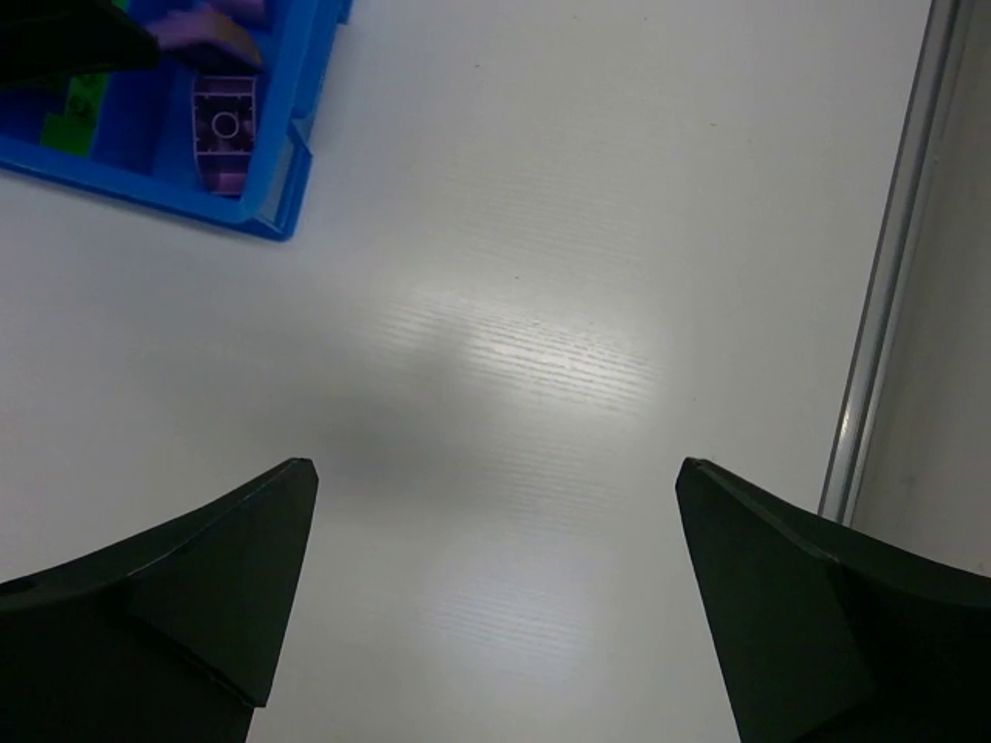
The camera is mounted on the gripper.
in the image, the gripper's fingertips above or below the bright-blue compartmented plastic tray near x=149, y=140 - below
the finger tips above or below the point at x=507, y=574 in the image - above
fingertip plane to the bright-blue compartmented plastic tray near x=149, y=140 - 24.6 centimetres
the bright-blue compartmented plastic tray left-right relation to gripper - left
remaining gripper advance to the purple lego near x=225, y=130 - 22.5 centimetres
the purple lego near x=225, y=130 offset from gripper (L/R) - left 14.2 centimetres
